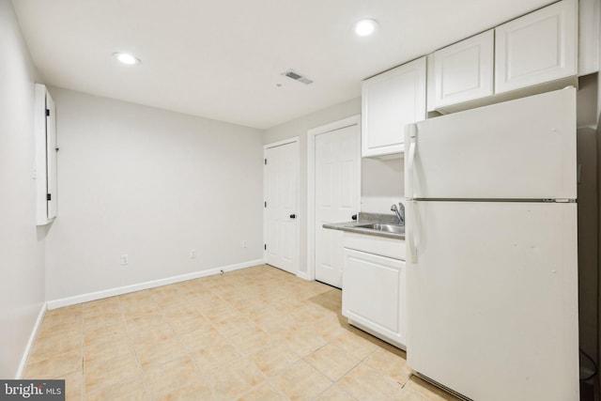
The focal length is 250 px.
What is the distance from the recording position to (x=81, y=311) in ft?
8.73

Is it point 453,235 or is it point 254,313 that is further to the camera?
point 254,313

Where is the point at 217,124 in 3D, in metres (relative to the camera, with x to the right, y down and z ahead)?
(-1.29, -1.18, 3.92)

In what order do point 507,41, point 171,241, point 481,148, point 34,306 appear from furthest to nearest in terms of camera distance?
point 171,241
point 34,306
point 507,41
point 481,148

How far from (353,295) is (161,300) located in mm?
2203

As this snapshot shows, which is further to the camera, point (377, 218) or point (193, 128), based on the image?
point (193, 128)

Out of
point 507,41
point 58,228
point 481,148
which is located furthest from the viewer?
point 58,228

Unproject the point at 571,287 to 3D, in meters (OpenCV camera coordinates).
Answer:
(1.24, 0.40, 1.16)

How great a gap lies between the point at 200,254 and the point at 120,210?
1188 millimetres

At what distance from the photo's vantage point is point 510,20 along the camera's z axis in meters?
1.64

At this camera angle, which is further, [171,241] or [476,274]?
[171,241]

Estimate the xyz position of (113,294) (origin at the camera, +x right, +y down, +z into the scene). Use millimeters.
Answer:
(-2263, 1134, 3051)

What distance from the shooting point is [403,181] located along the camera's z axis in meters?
2.53

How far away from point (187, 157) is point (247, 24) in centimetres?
234

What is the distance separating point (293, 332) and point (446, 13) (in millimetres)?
2635

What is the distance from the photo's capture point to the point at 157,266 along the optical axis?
339cm

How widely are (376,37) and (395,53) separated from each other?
29 centimetres

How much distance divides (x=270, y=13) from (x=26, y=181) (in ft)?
7.07

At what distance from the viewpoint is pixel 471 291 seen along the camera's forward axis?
140 cm

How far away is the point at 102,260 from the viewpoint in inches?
118

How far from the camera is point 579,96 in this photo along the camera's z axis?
158 centimetres

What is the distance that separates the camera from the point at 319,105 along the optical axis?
3.29 m

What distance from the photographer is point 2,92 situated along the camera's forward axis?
1.37 metres
